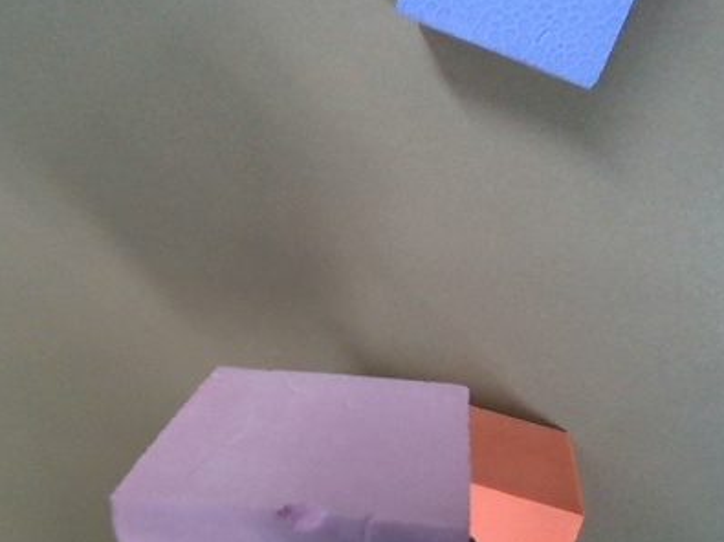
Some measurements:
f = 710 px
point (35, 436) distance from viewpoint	33.5 centimeters
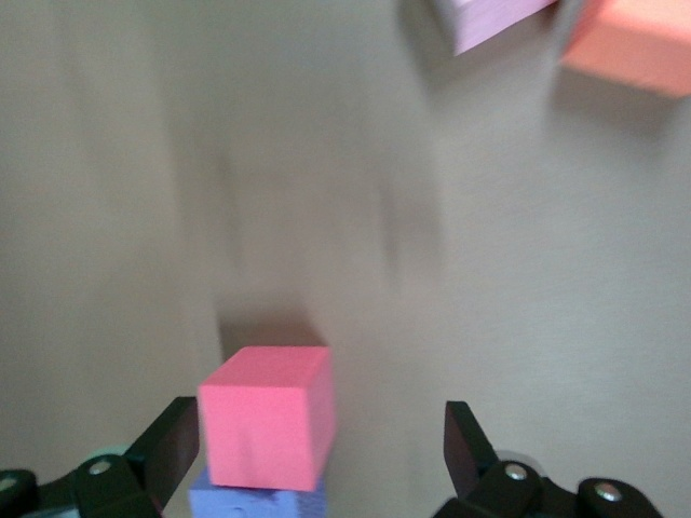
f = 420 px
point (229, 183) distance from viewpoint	26.7 centimeters
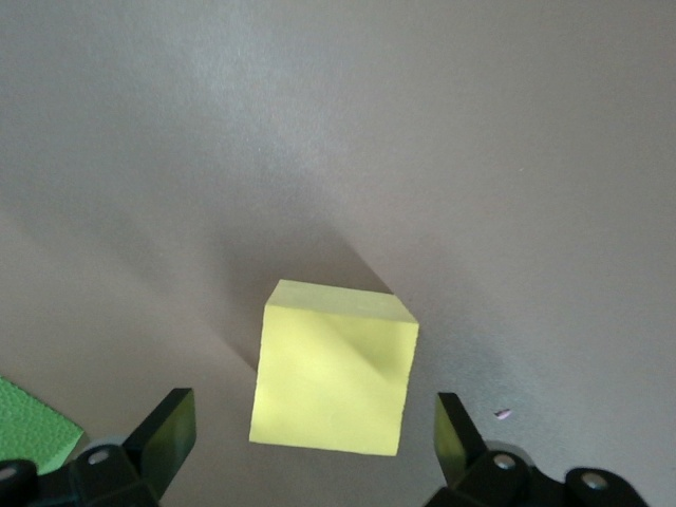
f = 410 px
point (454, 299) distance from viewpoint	22.8 centimeters
